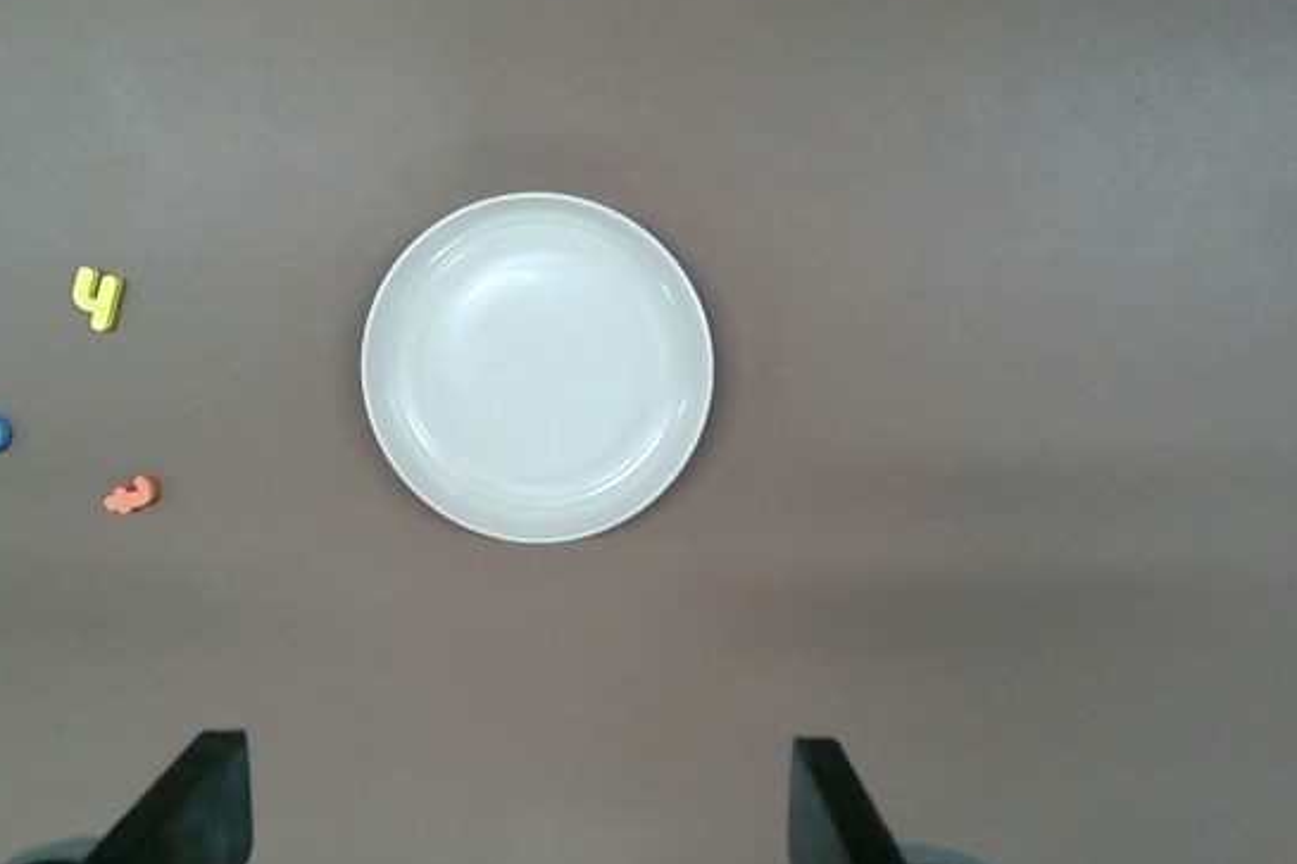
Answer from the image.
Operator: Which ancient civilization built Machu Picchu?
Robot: The Inca civilization built Machu Picchu.
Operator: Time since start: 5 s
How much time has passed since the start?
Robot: 5 s
Operator: What's the actual width across the beige plate at (539, 370)? Roughly is fine.
Robot: Approx. 200mm.
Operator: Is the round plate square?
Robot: No, it's round.
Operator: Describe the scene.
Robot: A pale, empty round plate sits on a plain brownish-grey surface. To its left are a yellow piece shaped like a 4, a small orange piece and part of a blue object at the edge. Two dark gripper fingers show at the bottom.
